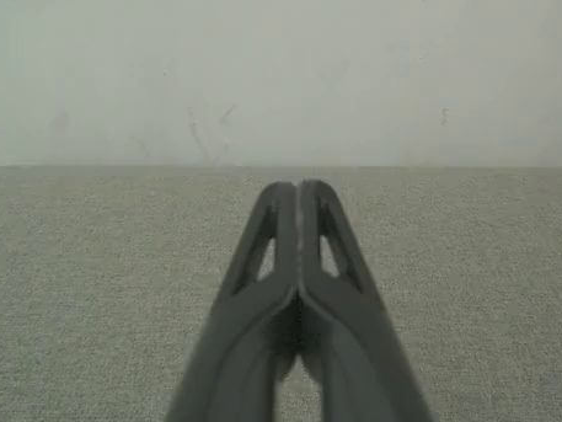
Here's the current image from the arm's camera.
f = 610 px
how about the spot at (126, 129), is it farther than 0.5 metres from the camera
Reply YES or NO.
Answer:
YES
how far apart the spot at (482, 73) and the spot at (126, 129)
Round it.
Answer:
0.38 metres
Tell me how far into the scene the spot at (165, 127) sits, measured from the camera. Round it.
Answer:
0.65 metres
